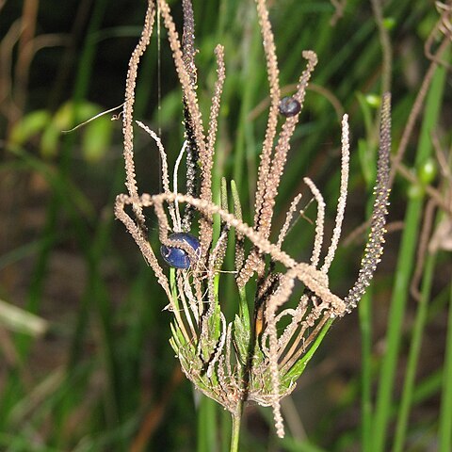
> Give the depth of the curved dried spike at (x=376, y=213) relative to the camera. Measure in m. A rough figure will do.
Estimated at 0.29 m.
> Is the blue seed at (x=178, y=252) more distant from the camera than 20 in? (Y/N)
N.
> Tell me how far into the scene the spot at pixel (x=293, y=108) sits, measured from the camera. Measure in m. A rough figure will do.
0.27 m or so.
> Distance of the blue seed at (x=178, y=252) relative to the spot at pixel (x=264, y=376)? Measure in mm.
It comes to 43 mm.
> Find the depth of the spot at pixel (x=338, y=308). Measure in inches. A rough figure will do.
Close to 11 in.
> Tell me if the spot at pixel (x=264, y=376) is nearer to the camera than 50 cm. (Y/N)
Y.
